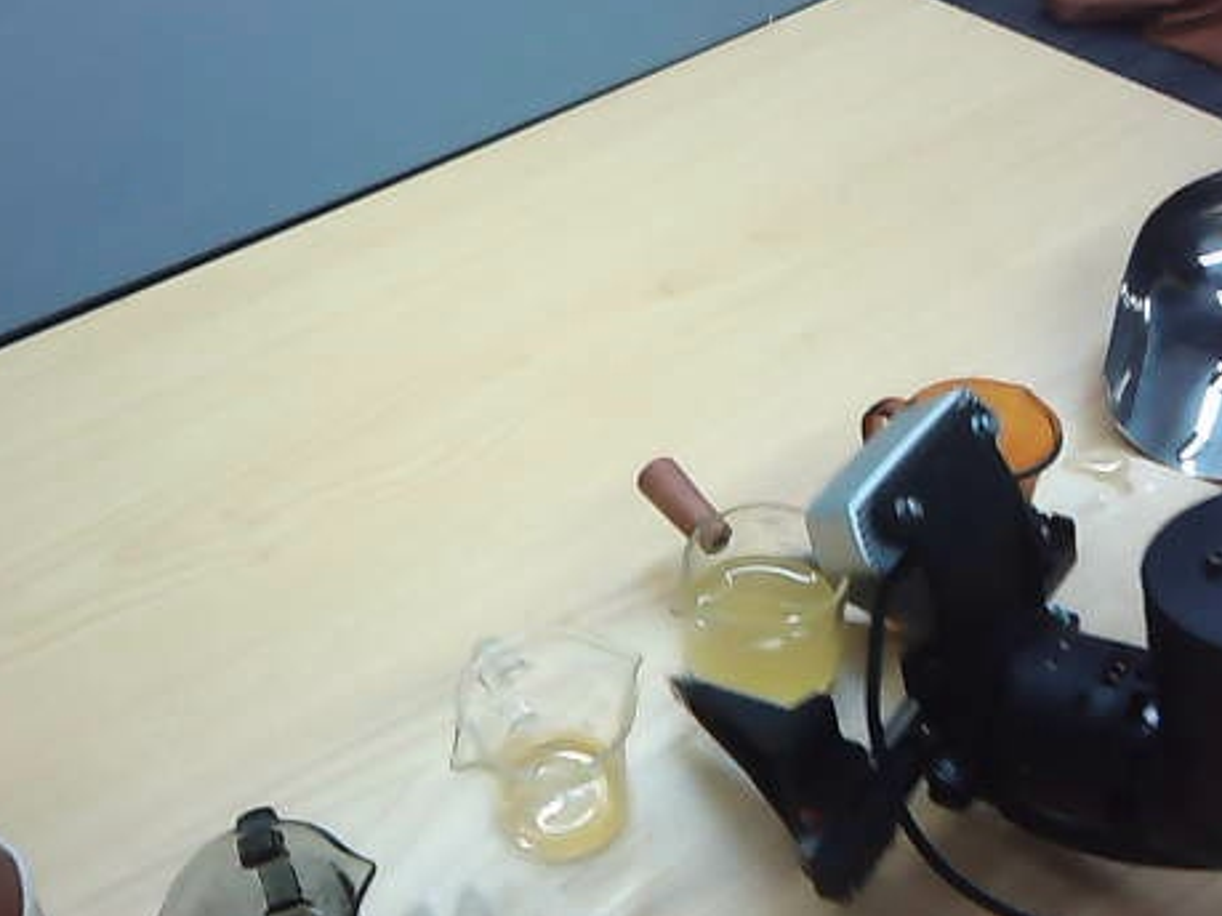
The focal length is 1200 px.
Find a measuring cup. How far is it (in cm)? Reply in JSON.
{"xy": [544, 701], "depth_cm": 47.1}
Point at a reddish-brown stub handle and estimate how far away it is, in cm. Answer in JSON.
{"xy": [664, 483], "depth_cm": 48.5}
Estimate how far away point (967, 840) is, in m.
0.417
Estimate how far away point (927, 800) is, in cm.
42.7
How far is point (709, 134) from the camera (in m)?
0.753
